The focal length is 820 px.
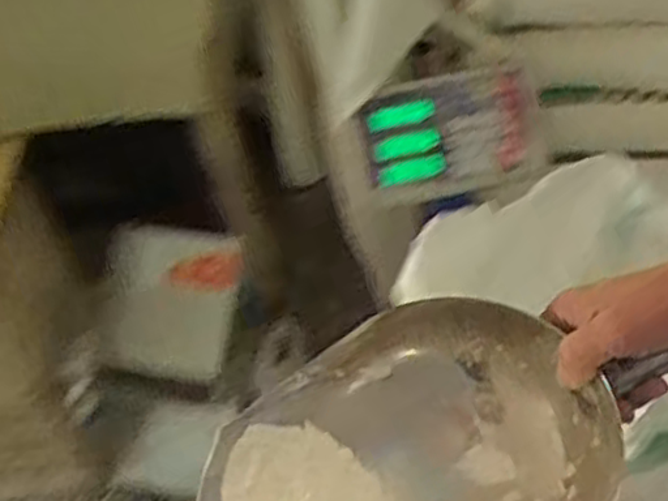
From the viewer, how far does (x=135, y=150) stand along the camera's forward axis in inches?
50.51

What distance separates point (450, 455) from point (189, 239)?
34.84 inches

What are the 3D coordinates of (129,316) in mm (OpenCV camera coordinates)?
(-289, 93, 1177)

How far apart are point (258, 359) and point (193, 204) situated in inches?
16.43

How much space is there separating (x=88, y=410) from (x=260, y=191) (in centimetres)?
55.2

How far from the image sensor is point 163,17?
1.054 m

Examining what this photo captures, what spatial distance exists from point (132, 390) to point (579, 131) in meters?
0.724

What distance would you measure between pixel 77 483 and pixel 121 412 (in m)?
0.324

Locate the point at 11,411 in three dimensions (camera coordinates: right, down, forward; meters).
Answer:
(-0.512, 0.256, 1.326)

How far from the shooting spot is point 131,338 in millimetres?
1185

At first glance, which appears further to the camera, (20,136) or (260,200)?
(260,200)

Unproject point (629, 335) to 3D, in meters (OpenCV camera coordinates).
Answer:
(0.167, 0.048, 0.457)

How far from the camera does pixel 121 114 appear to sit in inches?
44.11

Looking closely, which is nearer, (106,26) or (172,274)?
(106,26)

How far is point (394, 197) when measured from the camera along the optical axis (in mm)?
996

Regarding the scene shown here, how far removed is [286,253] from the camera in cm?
171.9

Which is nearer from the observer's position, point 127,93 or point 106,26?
point 106,26

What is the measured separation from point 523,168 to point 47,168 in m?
0.702

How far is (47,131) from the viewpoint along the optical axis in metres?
1.142

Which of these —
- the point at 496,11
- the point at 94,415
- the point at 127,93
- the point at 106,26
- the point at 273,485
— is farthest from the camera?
the point at 94,415

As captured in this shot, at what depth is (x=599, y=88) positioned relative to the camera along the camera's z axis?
103.1 centimetres

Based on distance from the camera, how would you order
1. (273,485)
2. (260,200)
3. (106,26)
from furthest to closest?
(260,200), (106,26), (273,485)

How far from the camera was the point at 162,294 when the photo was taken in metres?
1.187
